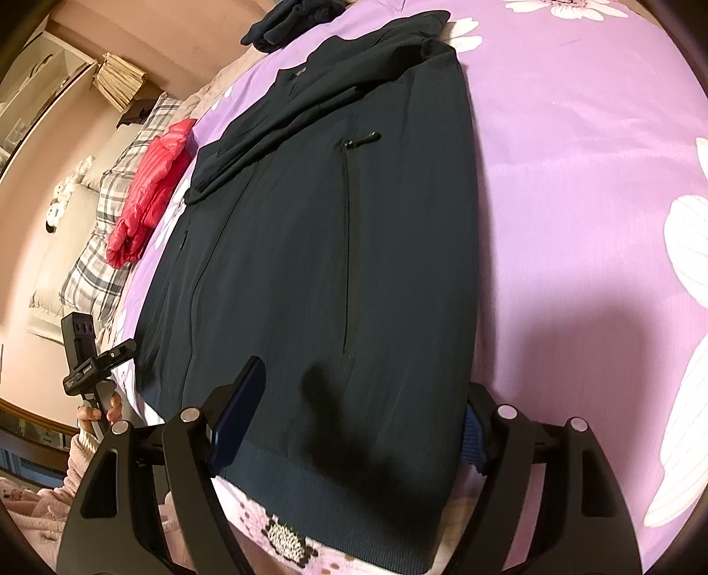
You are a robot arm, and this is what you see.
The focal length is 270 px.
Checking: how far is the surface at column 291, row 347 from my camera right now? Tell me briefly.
Roughly 151 millimetres.
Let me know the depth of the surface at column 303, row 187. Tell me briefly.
Somewhere near 203 millimetres.
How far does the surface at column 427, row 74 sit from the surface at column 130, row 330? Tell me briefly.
Close to 745 millimetres.
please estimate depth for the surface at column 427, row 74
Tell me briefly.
163 millimetres from the camera.
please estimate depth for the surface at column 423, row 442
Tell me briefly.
86 millimetres, roughly.
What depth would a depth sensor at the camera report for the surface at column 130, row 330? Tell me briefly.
Close to 501 millimetres.
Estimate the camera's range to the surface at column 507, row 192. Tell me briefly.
Roughly 116 millimetres.
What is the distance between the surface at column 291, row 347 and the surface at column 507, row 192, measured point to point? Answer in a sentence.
The distance is about 145 millimetres.
